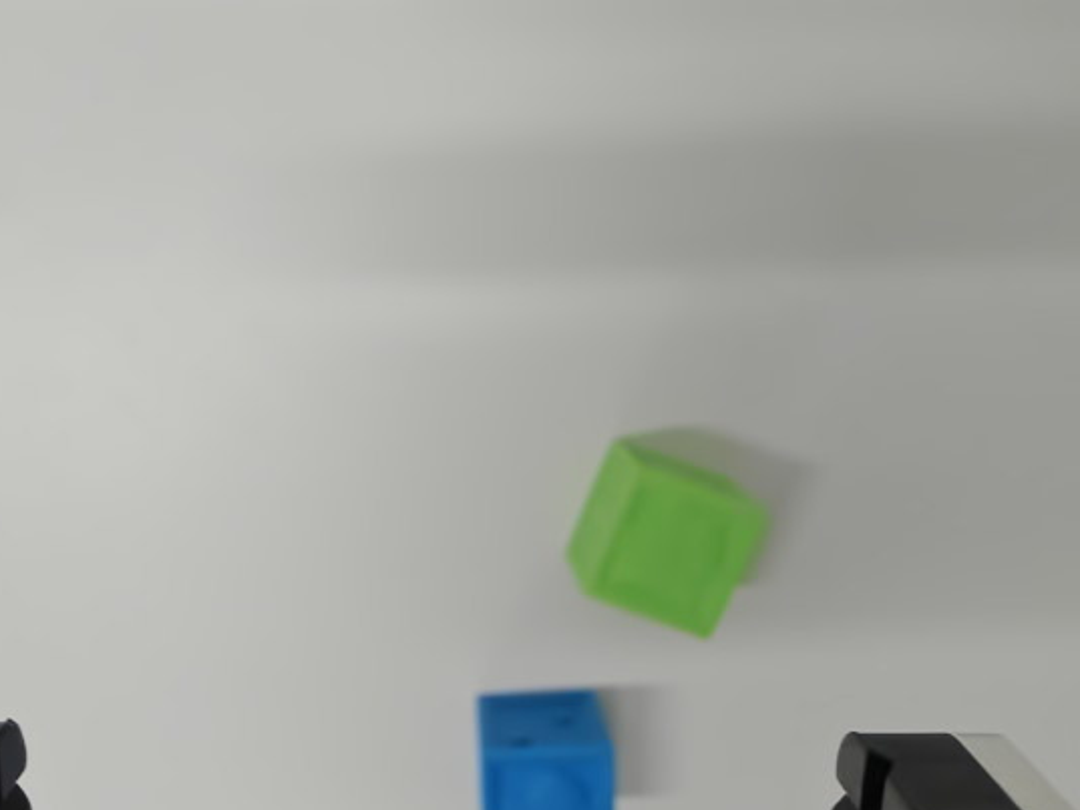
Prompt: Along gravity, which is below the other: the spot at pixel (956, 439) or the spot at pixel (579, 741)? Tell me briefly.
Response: It's the spot at pixel (956, 439).

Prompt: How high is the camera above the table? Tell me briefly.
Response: It's 0.429 meters up.

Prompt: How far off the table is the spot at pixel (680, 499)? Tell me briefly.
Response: Its height is 0.049 meters.

